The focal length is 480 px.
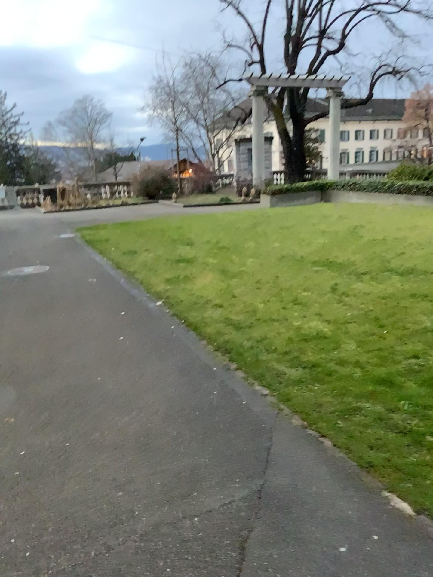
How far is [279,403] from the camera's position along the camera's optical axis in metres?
3.07

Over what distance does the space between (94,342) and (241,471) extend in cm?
236

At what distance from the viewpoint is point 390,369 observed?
11.1 ft

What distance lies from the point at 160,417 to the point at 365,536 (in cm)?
142

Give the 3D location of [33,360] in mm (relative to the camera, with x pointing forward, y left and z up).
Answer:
(4031, 1526, -659)

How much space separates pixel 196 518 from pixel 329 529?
56 cm

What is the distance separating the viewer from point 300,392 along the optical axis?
3.20 m

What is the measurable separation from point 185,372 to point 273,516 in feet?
5.59

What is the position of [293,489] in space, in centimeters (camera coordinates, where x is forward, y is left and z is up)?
(223, -36, -96)

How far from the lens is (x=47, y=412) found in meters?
3.10

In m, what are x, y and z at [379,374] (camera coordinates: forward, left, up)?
(3.33, -1.13, -0.64)

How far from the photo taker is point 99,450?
104 inches

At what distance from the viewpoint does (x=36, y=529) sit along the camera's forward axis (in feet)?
6.80

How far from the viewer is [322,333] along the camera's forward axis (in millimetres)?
4102

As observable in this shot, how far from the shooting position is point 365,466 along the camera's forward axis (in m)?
2.37

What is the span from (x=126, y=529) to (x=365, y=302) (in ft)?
11.3

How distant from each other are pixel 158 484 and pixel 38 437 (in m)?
0.90

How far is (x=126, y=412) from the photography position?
3053 millimetres
